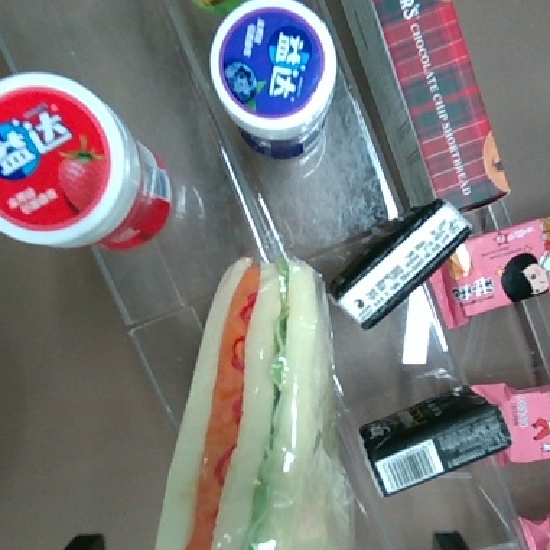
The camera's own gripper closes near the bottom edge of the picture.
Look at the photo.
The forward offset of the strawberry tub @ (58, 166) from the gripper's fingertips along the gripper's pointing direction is 3.7 cm.
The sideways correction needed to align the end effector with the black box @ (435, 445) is 7.4 cm right.
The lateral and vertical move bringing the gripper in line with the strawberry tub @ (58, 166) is 7.1 cm left and 10.8 cm up.
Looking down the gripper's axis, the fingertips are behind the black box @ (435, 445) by 13.3 cm.
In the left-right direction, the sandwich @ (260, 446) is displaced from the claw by 0.8 cm left.
